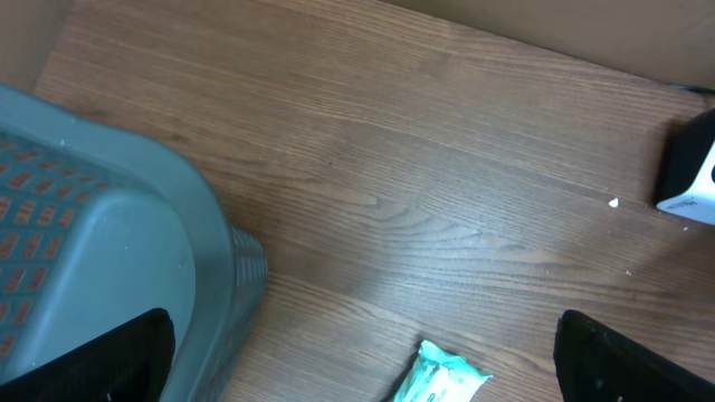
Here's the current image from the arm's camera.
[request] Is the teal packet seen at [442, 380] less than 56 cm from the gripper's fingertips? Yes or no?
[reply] Yes.
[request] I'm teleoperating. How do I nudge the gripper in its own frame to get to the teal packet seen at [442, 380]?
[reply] 9.0 cm to the right; 26.9 cm down; 19.2 cm forward.
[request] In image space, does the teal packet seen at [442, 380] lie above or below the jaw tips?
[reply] Below.
